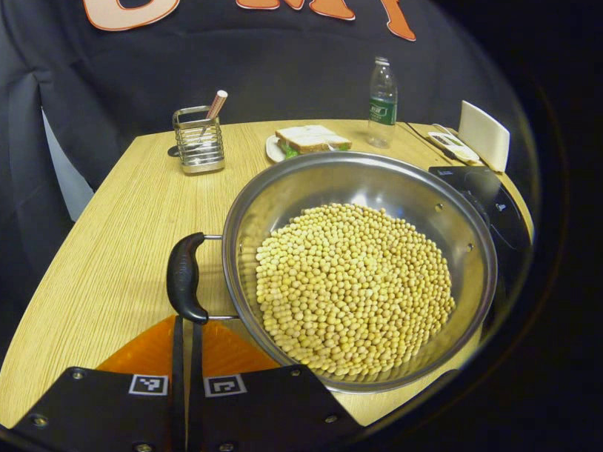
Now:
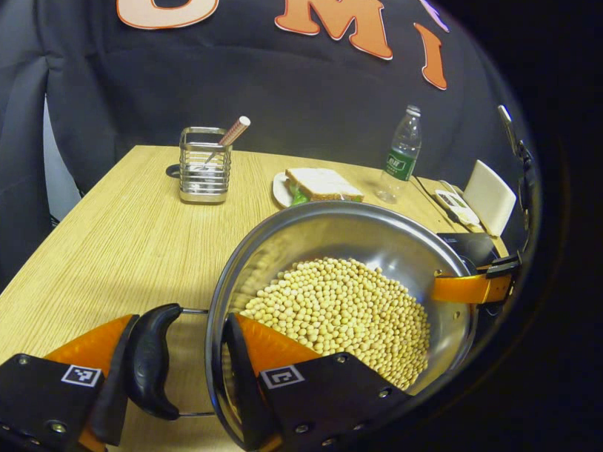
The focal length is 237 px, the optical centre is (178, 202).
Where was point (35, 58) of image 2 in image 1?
[23, 76]
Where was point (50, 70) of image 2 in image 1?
[40, 84]
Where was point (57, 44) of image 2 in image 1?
[40, 59]
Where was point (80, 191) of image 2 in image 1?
[93, 188]
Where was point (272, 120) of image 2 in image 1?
[256, 92]
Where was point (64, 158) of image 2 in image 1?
[73, 162]
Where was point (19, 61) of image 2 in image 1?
[10, 82]
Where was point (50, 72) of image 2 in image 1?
[41, 86]
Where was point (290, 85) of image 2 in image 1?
[266, 57]
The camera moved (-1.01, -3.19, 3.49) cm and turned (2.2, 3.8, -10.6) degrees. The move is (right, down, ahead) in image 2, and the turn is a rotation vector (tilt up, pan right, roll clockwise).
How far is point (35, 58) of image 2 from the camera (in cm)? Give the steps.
Same point in image 1: (23, 76)
Lens distortion: too large to triangulate
Depth by eye ≈ 44.4 cm
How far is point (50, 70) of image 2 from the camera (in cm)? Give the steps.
Same point in image 1: (40, 84)
Lens distortion: too large to triangulate
Depth by eye ≈ 49.9 cm
